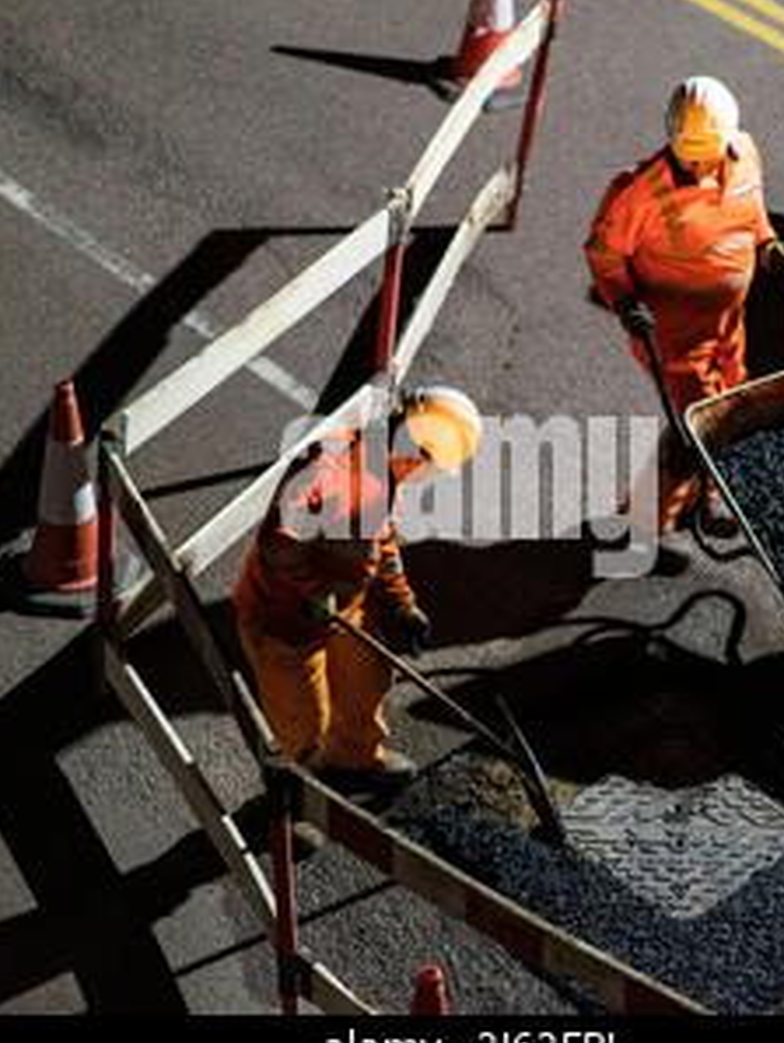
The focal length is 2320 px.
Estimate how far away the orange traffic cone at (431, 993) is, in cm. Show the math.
Edge pixels: (429, 964), (429, 1015)
Physical size ~ 14.0 cm
Size in pixels = 1015 - 964 = 51 px
Distance = focal length * physical size / size in pixels = 2320 * 14.0 / 51 = 636.9 cm
